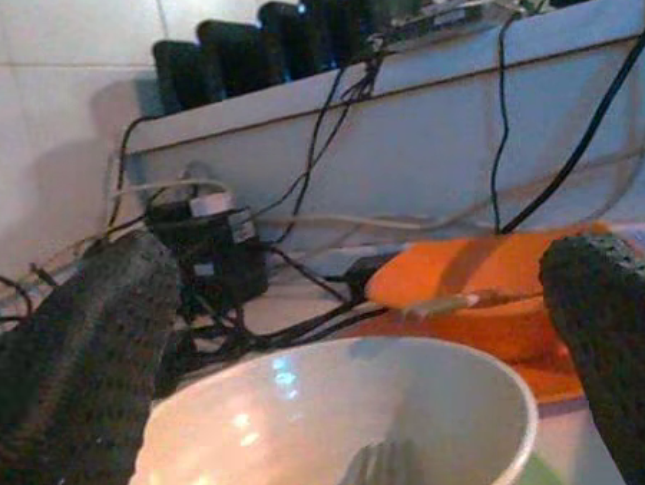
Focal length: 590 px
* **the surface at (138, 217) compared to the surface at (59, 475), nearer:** the surface at (59, 475)
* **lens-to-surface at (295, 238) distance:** 67.4 centimeters
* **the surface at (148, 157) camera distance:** 78.2 centimeters
